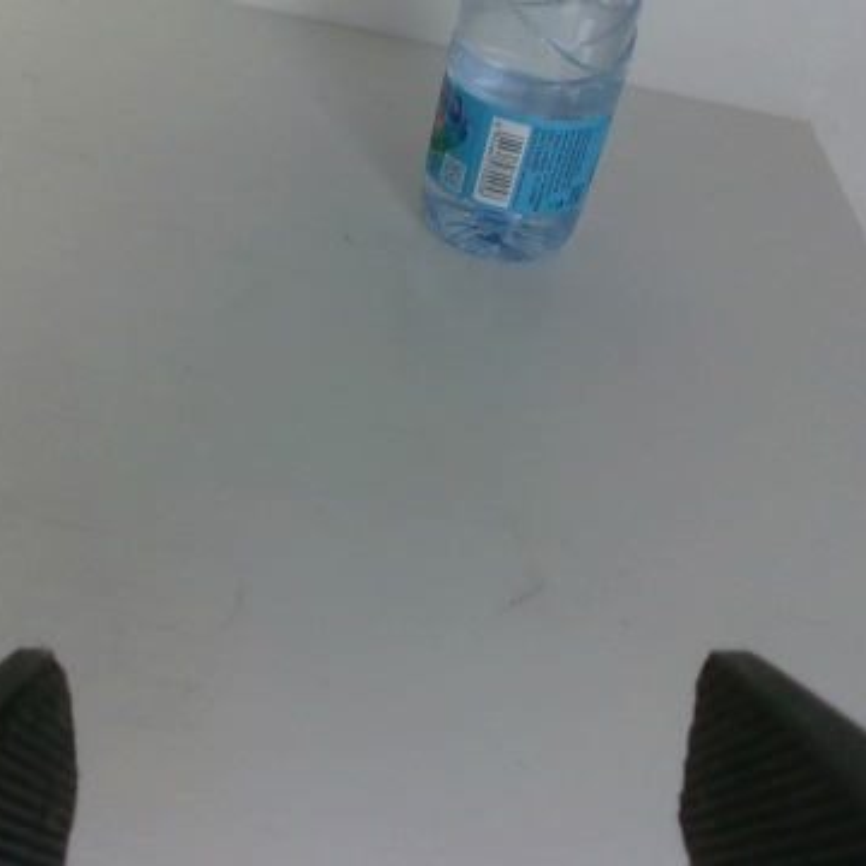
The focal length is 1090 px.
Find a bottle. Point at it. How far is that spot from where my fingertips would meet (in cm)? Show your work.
Where the fingertips would meet: at (389, 720), depth ≈ 11.9 cm
Bottle: at (540, 51), depth ≈ 37.7 cm
Ahead = object depth - fingertip depth = 37.7 - 11.9 = 25.8 cm
Right of the fingertips ≈ 6.6 cm
Down from the fingertips ≈ -16.2 cm
Total distance = sqrt(ahead^2 + right^2 + down^2) = sqrt(25.8^2 + 6.6^2 + (-16.2)^2) = 31.2 cm
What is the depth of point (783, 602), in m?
0.32
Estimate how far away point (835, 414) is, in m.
0.39
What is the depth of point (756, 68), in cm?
57.2
